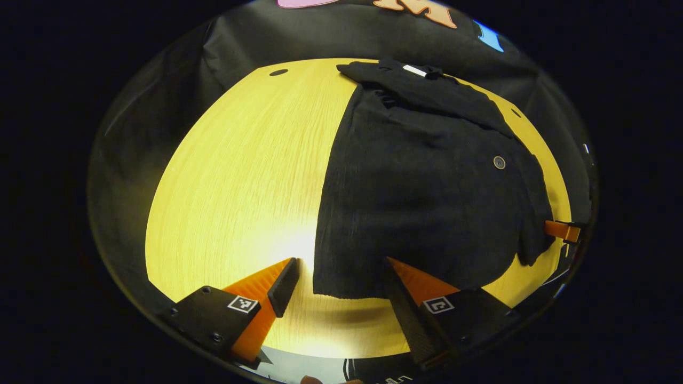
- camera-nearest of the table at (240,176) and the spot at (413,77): the table at (240,176)
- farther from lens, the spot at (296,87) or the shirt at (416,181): the spot at (296,87)
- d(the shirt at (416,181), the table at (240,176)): 18.8 centimetres
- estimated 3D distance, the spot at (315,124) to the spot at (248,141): 9.2 centimetres
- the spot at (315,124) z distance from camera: 20.1 centimetres
